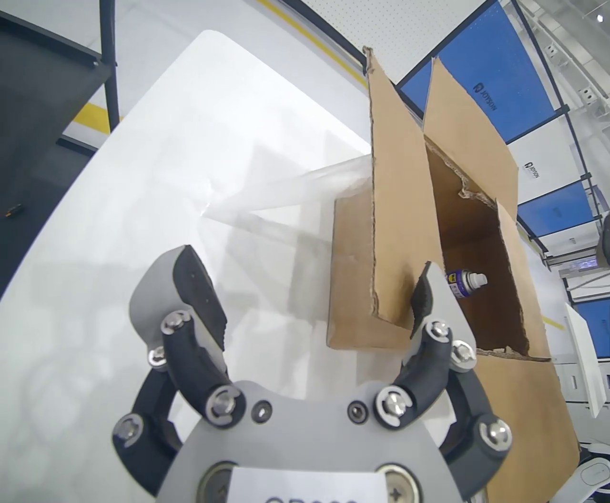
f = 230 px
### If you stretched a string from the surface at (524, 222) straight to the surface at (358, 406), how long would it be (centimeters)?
505.7 cm

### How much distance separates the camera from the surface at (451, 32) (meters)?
1.690 m

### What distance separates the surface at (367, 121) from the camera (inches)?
72.7 in

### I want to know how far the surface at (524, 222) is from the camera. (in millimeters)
3606 mm

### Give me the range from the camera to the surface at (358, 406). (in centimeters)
6.0 cm

